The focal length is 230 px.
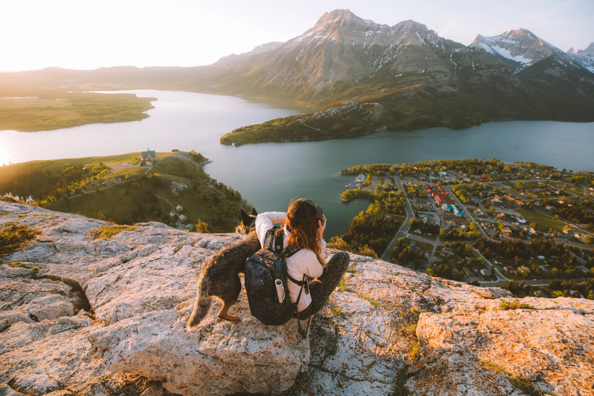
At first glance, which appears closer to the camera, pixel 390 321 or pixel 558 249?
pixel 390 321

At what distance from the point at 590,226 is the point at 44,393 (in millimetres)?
72621

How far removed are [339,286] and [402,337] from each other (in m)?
1.73

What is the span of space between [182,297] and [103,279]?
2360 millimetres

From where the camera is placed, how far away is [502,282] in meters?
30.4

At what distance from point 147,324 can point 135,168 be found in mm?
52682

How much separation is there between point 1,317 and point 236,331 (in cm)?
423

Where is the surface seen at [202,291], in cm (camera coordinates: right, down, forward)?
(-118, 116, 282)

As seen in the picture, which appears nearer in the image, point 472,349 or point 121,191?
point 472,349

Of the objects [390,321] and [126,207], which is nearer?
[390,321]

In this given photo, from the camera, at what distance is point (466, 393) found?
2490 millimetres

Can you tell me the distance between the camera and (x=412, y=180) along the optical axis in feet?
204

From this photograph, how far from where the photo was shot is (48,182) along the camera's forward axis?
134 ft

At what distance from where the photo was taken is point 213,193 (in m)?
43.8

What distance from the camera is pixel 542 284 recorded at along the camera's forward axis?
30734 mm

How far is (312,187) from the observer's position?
53906mm

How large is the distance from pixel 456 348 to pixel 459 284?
4188mm

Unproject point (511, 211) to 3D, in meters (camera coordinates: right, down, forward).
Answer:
(46.47, 2.92, 49.28)

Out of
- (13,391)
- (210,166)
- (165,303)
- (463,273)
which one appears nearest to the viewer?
(13,391)

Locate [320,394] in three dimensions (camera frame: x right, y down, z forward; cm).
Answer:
(32, 267, 309)

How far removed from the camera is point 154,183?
4122 centimetres

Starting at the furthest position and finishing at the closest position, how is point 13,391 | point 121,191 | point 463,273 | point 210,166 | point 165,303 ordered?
1. point 210,166
2. point 121,191
3. point 463,273
4. point 165,303
5. point 13,391

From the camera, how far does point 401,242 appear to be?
36.1m
